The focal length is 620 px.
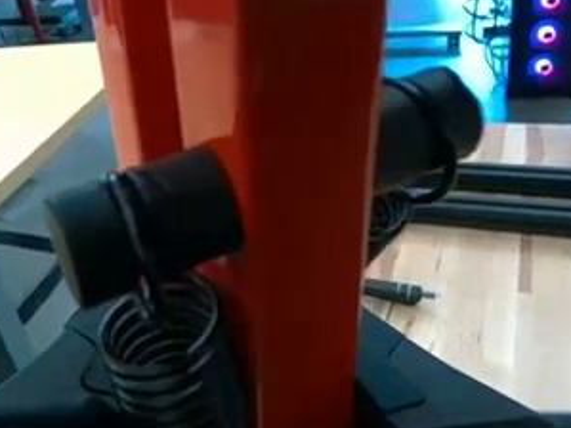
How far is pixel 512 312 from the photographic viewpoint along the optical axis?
1.510ft

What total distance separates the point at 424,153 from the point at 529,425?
0.030 meters

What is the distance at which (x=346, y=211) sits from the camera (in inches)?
2.09

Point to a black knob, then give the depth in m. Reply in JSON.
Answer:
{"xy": [148, 216], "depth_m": 0.050}

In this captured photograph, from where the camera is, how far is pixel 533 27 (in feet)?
5.666

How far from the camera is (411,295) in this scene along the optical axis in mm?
472

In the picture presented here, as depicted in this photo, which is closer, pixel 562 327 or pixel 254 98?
pixel 254 98

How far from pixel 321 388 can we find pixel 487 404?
0.055 feet

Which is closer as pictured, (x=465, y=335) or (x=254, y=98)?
(x=254, y=98)

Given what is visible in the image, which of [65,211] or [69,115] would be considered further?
[69,115]

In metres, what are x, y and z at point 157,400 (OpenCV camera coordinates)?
(-0.012, 0.017, 0.057)

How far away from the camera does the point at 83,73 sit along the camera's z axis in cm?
95.8

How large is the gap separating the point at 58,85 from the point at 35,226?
48.88 inches

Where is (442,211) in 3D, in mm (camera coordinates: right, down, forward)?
(124, -3, 541)

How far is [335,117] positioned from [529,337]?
43.0 cm

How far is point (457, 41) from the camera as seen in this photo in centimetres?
220.2

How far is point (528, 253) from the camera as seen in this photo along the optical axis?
0.506 m

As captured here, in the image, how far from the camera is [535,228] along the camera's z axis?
1.691ft
